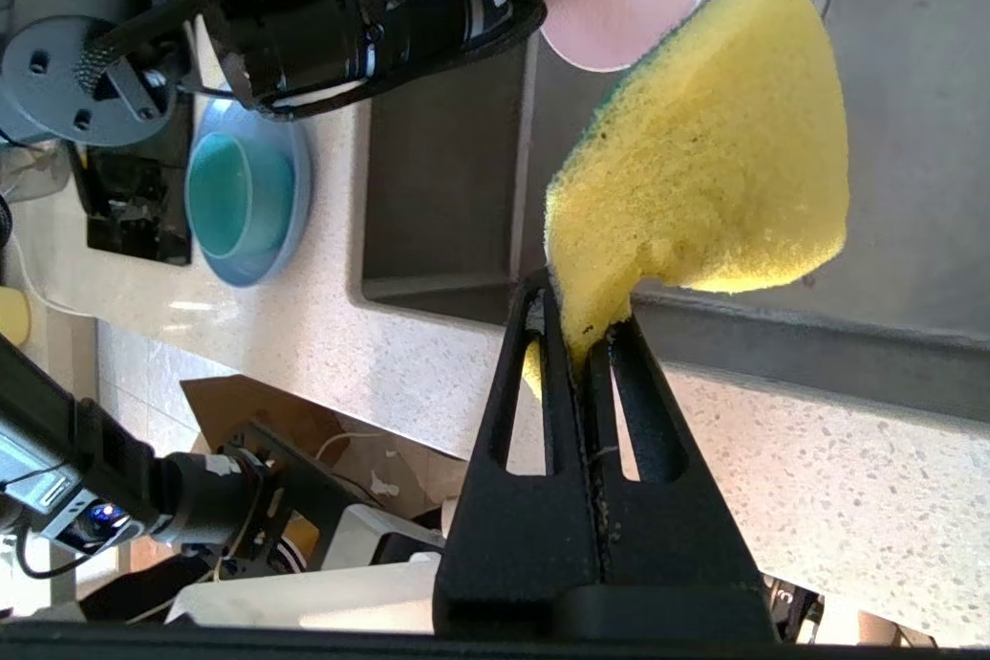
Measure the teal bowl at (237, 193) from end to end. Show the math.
Real span: about 11.0 cm
Opposite edges: (227, 258), (247, 139)
Span in the image = sqrt((247 - 227)^2 + (258 - 139)^2) = 121 px
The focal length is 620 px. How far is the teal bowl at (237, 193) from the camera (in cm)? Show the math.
Depth = focal length * real span / span in the image = 620 * 11.0 / 121 = 56.4 cm
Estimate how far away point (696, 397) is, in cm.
34.5
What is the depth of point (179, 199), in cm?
71.1
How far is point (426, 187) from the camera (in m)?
0.61
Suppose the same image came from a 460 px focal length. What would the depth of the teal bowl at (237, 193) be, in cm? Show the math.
Depth = focal length * real span / span in the image = 460 * 11.0 / 121 = 41.8 cm
